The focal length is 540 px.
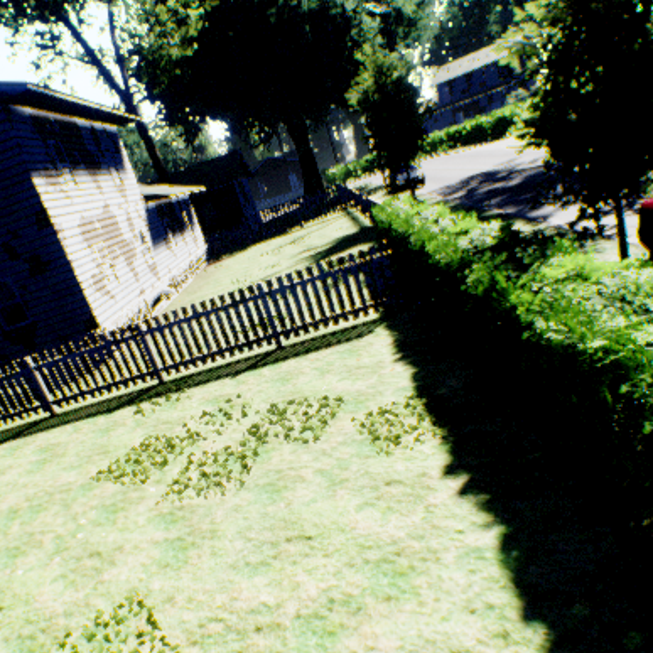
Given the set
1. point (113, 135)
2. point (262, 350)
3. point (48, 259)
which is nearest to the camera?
point (262, 350)

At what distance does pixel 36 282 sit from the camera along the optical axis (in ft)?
53.7

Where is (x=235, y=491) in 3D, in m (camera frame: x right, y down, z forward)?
(-1.27, 2.30, 7.16)

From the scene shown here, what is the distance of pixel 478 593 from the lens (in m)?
4.55

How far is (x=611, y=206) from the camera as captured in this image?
16.5 meters

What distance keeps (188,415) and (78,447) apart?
8.10 ft

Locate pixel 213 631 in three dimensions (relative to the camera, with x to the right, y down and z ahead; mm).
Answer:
(-1084, 2935, 4792)

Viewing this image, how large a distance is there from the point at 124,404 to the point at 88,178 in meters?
11.1

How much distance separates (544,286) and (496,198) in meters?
18.5

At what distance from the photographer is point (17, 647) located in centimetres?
521

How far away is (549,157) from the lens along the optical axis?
10.8m

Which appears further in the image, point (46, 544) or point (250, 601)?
point (46, 544)

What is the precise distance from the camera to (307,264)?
23362mm

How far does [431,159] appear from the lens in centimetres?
6352

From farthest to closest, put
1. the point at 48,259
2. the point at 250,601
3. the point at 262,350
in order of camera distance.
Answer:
the point at 48,259 > the point at 262,350 > the point at 250,601

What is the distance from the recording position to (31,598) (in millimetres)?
5994

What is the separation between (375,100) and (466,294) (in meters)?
21.5

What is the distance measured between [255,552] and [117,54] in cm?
4042

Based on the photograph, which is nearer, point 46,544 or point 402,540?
point 402,540

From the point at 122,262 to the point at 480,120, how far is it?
49.1 m

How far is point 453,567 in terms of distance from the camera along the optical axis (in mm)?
4888

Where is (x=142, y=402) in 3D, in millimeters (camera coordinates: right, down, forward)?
(-4331, 1801, 12105)

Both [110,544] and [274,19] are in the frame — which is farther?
[274,19]
